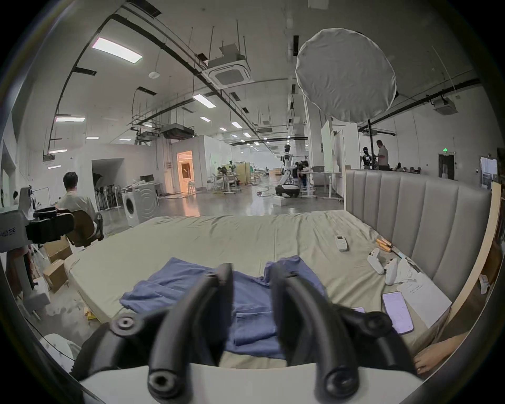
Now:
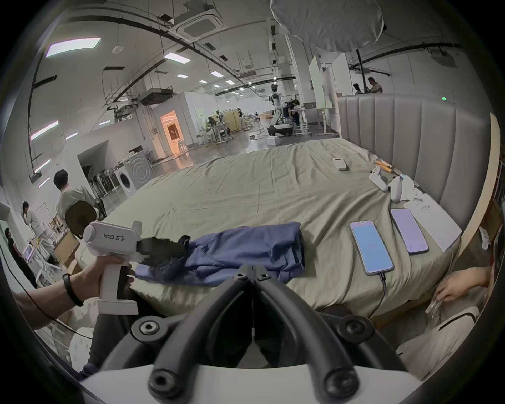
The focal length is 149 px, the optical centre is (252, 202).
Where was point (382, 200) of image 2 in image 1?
[376, 285]
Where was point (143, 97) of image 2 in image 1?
[166, 130]
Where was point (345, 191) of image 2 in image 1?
[342, 275]
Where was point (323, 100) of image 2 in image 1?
[331, 164]
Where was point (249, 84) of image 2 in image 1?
[264, 140]
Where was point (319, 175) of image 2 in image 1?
[320, 255]
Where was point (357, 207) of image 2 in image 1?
[351, 293]
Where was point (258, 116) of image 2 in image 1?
[268, 171]
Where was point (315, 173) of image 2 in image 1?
[316, 252]
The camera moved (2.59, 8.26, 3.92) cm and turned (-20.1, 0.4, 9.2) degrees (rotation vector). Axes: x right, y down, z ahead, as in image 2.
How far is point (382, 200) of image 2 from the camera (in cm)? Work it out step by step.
Match in image 1: (376, 285)
Lens distortion: too large to triangulate
Depth ≈ 36.3 cm
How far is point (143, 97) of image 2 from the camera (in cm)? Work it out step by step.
Match in image 1: (166, 130)
Lens distortion: too large to triangulate
Depth ≈ 443.4 cm
